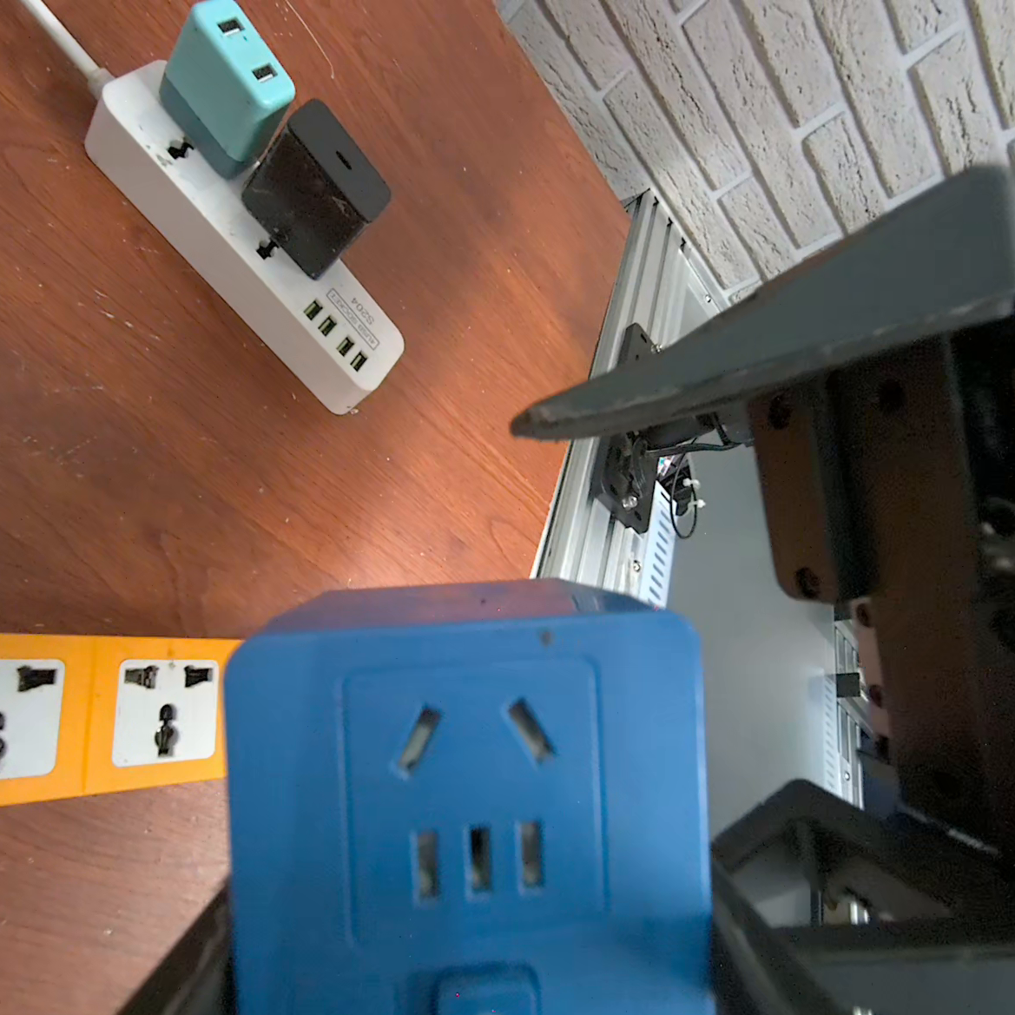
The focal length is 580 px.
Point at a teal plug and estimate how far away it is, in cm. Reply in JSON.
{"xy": [227, 88], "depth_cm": 23.8}
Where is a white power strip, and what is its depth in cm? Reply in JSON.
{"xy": [319, 319], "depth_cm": 28.7}
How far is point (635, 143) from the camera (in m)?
0.601
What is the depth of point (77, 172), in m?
0.250
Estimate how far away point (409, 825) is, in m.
0.069
